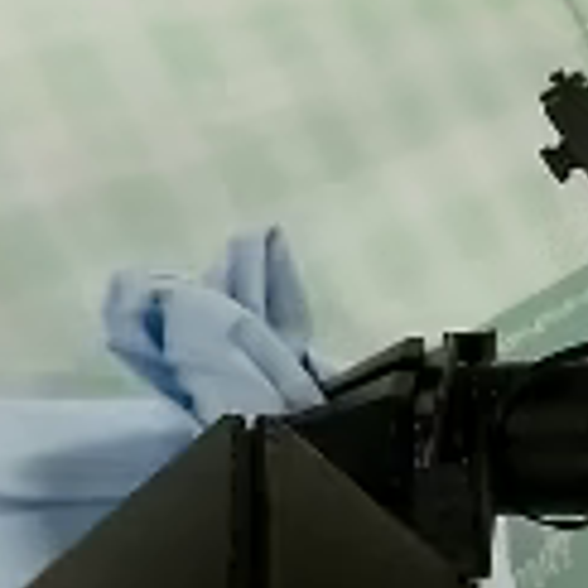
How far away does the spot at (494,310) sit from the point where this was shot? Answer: Estimated at 706 mm.
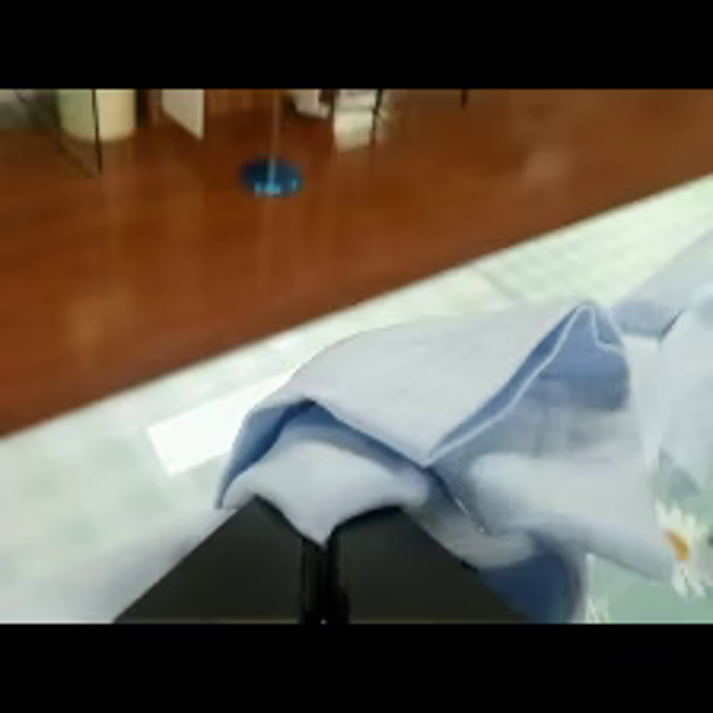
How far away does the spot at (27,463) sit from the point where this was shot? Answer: Estimated at 790 mm.
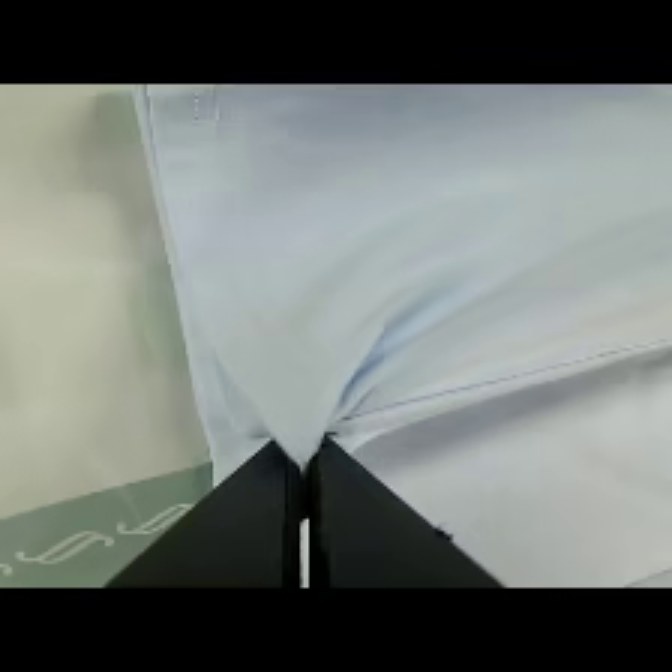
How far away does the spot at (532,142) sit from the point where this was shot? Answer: Estimated at 269 mm.
